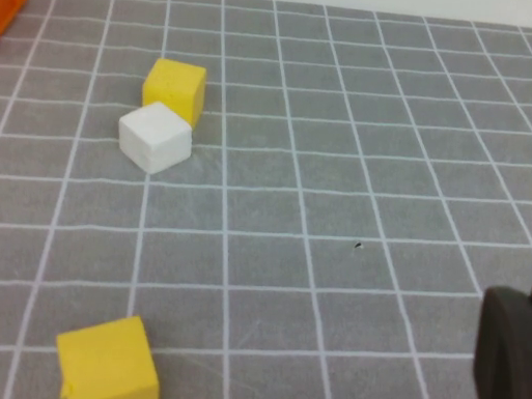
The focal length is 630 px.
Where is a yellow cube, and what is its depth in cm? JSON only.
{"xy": [106, 362], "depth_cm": 26.6}
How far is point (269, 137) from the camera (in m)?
0.453
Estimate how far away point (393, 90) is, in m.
0.525
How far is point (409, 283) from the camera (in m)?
0.369
